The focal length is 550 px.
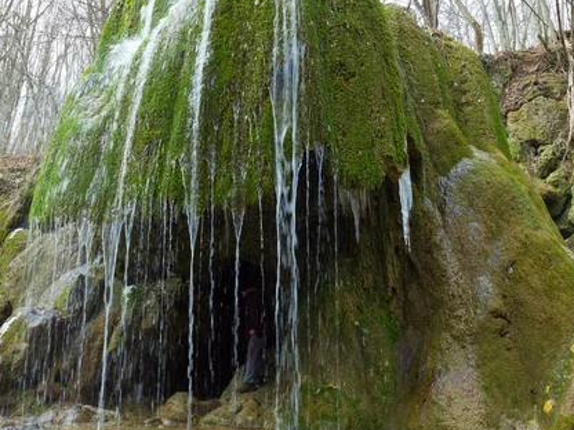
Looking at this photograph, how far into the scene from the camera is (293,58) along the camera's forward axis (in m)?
5.79

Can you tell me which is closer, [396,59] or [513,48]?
[396,59]

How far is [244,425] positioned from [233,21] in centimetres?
474

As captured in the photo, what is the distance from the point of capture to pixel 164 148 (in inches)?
232

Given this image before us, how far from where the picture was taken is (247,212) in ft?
19.5

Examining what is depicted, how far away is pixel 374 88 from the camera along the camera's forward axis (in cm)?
603

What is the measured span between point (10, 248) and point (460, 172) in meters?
8.20

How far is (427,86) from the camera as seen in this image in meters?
7.70

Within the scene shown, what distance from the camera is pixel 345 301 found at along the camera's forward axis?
6.77 metres

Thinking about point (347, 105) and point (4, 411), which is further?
point (4, 411)

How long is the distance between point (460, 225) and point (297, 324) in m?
2.37

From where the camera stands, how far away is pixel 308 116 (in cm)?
570

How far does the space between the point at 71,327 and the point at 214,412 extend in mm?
2526

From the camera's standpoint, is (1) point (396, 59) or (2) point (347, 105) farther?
(1) point (396, 59)

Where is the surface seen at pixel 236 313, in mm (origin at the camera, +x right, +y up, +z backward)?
(-720, -1408, -7903)

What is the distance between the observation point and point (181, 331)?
26.2ft

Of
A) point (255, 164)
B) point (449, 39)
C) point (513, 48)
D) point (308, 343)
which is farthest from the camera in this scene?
point (513, 48)

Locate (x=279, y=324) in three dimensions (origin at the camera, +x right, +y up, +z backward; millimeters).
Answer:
(-99, -1441, -7269)

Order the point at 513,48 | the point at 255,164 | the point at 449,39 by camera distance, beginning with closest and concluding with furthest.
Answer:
the point at 255,164 < the point at 449,39 < the point at 513,48

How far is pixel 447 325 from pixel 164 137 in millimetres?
3816

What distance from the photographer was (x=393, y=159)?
5903 mm

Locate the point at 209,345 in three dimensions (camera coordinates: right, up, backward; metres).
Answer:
(-1.16, -1.94, -8.27)

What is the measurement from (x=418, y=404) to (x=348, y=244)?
78.0 inches
